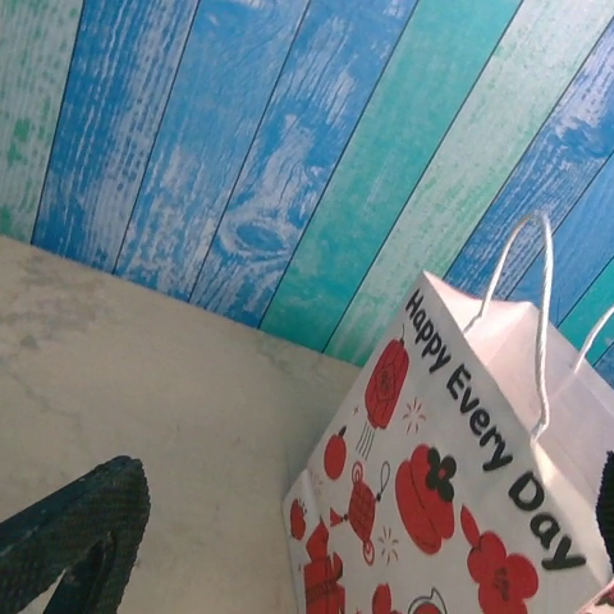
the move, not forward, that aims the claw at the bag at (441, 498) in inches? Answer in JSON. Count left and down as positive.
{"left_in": -1.5, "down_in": 5.5}
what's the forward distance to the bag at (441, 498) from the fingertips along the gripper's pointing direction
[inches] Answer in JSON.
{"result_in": 4.8}
